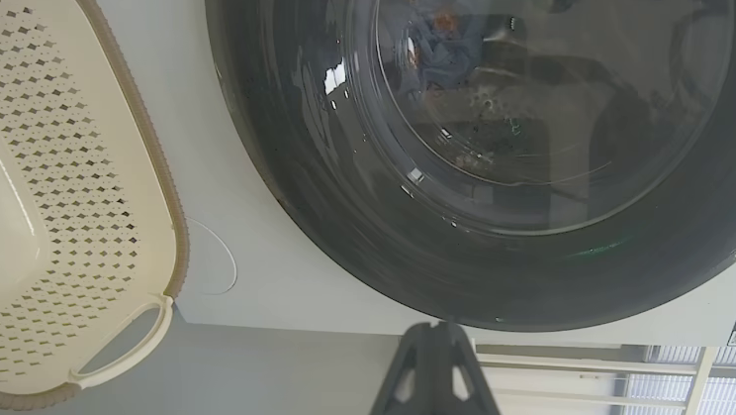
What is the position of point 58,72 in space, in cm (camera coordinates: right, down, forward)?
(-24.6, -10.7, 43.8)

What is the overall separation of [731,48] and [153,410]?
706mm

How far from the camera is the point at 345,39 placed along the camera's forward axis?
39.9 cm

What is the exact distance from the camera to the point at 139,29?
0.45 m

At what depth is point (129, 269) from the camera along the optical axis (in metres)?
0.49

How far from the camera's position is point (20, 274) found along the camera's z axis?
500 mm

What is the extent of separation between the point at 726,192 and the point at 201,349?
671 millimetres

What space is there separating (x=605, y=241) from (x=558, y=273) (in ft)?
0.17

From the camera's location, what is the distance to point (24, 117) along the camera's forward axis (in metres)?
0.47

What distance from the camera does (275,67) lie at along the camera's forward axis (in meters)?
0.40

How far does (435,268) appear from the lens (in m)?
0.45

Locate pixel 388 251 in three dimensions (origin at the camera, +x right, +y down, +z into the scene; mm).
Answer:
(20, 41, 453)

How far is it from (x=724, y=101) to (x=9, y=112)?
1.895ft

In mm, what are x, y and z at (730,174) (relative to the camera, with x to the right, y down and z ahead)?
(268, -26, 323)

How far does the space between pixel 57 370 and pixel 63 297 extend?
0.10 metres

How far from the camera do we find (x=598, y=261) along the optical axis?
399 mm

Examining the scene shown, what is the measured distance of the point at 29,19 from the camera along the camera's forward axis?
0.40 metres

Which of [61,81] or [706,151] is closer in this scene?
[706,151]

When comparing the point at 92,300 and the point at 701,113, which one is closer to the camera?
the point at 701,113

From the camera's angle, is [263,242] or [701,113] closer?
[701,113]

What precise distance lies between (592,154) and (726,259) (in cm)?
13.9
